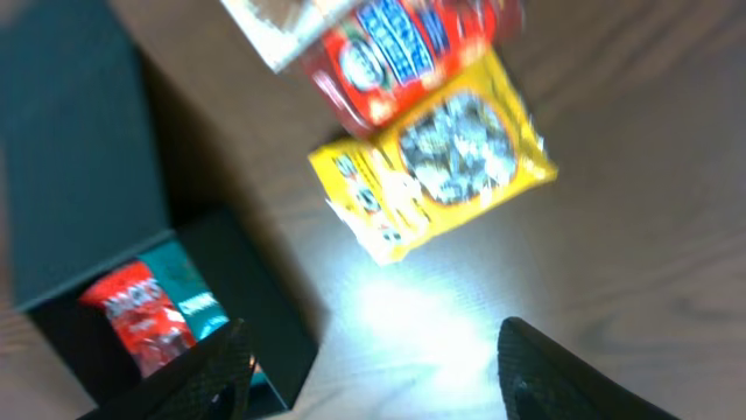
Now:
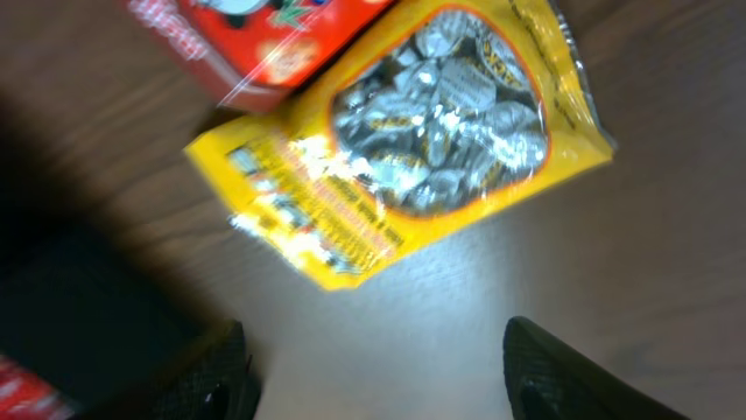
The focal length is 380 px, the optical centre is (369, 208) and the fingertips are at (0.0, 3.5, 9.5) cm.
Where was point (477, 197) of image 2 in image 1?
[477, 194]
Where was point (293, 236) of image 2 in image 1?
[364, 217]
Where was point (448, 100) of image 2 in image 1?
[461, 137]
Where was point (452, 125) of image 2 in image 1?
[463, 150]
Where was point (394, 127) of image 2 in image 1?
[433, 151]
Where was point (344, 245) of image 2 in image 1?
[396, 223]
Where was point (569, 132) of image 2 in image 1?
[529, 158]
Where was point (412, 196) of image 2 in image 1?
[439, 191]
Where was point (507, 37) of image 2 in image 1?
[492, 106]
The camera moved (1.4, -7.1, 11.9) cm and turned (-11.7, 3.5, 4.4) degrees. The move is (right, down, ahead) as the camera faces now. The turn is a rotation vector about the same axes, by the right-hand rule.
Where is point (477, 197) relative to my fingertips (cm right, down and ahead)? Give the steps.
Same point in image 1: (477, 194)
Lens distortion: small
Without the rotation = (477, 194) rotated by (11.7, -3.5, -4.4) degrees = (451, 108)
Shift in y = 108 - 197 = -89 px
Pixels from centre = 108 - 208 = -100 px
Depth = (focal length × move down - pixels from centre × move ahead) / shift = (380 × (-7.1) - (-100) × 11.9) / (-89) = (-2698 - (-1190)) / (-89) = -1508 / (-89) = 16.9 cm
Right of the camera = (x - centre x) × depth / focal length = (477 - 369) × 16.9 / 380 = 4.8 cm
Down from the camera = (y - centre y) × depth / focal length = (197 - 208) × 16.9 / 380 = -0.5 cm
Offset = (right, down, depth) - fingertips = (4.8, -0.5, 16.9) - (0.0, 3.5, 9.5) = (4.8, -4.0, 7.4) cm
Would the fingertips close on that exact spot? no
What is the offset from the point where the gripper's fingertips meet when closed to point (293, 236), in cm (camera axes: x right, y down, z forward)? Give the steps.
Same point in image 1: (364, 217)
Lens distortion: small
Without the rotation = (364, 217) rotated by (11.7, -3.5, -4.4) degrees = (338, 140)
Shift in y = 140 - 236 = -96 px
Pixels from centre = 140 - 208 = -68 px
Depth = (focal length × move down - pixels from centre × move ahead) / shift = (380 × (-7.1) - (-68) × 11.9) / (-96) = (-2698 - (-809.2)) / (-96) = -1888.8 / (-96) = 19.7 cm
Right of the camera = (x - centre x) × depth / focal length = (293 - 369) × 19.7 / 380 = -3.9 cm
Down from the camera = (y - centre y) × depth / focal length = (236 - 208) × 19.7 / 380 = 1.5 cm
Offset = (right, down, depth) - fingertips = (-3.9, 1.5, 19.7) - (0.0, 3.5, 9.5) = (-3.9, -2.0, 10.2) cm
Would the fingertips close on that exact spot? no
